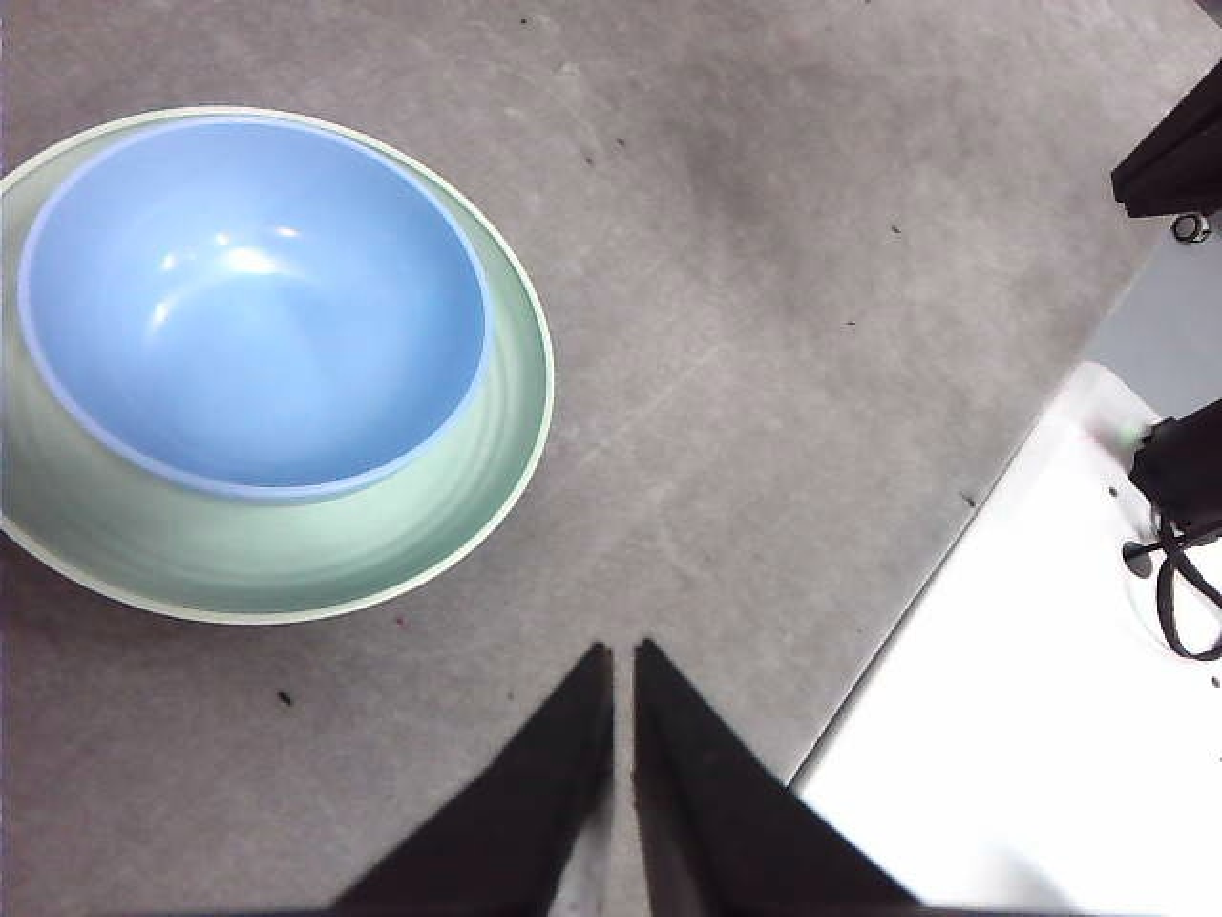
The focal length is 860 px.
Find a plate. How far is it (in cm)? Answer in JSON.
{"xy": [289, 554], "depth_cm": 25.8}
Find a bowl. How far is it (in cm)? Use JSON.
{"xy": [251, 295], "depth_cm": 29.7}
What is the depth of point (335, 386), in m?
0.299
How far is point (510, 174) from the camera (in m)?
0.400
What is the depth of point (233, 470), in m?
0.275
